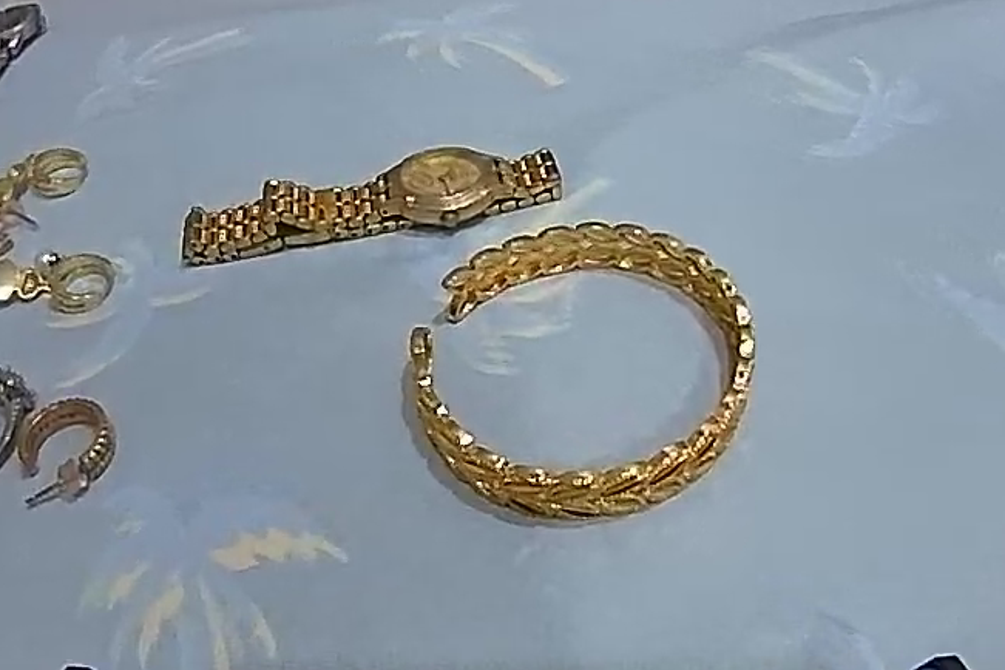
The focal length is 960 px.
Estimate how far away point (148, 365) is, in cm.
16.7
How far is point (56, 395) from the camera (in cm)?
16.4
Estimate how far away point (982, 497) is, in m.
0.140
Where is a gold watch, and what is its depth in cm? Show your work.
Position in the image: (371, 203)
Opposite edges: (184, 226), (560, 173)
Span in pixels = √((560 − 184)² + (226 − 173)²) = 380 px
Real span ≈ 7.8 cm
Depth = focal length × real span ÷ span in pixels = 960 × 7.8 ÷ 380 = 19.7 cm
